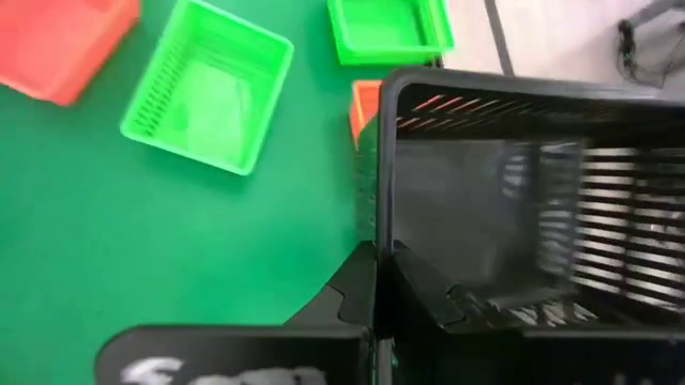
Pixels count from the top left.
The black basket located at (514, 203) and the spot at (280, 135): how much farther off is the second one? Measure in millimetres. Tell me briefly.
Something like 206 millimeters.
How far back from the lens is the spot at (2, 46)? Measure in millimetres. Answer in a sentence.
It's roughly 313 millimeters from the lens.
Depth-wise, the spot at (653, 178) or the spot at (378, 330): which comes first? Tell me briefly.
The spot at (378, 330), by the look of it.
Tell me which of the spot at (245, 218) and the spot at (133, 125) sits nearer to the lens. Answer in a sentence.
I'd say the spot at (133, 125).
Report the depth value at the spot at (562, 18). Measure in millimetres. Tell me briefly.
1998 millimeters from the camera.
